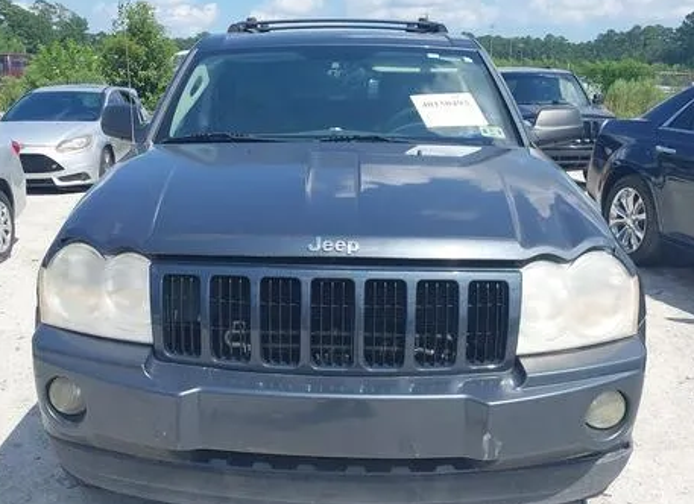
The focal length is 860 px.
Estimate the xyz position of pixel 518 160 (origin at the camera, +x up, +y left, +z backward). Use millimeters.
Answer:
(383, -713, -3625)

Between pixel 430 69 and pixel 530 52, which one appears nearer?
pixel 430 69

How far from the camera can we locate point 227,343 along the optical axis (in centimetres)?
265

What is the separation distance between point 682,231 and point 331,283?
195 inches

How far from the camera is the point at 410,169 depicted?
3316 mm

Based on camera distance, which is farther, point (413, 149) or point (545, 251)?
point (413, 149)

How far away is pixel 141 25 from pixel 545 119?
854 inches

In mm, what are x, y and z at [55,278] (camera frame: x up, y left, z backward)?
(-89, 969, -2814)

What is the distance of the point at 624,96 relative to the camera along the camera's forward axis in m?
26.4

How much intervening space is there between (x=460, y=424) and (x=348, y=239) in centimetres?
65

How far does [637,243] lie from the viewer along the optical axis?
24.2 ft

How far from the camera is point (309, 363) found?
263 centimetres

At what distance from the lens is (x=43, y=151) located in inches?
435

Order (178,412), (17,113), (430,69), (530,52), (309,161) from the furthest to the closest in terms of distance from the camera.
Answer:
(530,52), (17,113), (430,69), (309,161), (178,412)

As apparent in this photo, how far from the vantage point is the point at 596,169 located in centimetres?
803

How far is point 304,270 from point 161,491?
841 mm

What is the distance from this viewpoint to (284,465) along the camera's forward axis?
8.77 ft

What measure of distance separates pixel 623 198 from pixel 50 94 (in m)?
9.00

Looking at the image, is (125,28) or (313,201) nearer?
(313,201)

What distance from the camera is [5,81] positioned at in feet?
92.0

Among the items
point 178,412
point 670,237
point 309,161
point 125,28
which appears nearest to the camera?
point 178,412

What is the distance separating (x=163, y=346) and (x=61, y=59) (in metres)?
27.3

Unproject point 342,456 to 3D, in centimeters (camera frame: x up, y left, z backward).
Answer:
(-61, 1, -259)
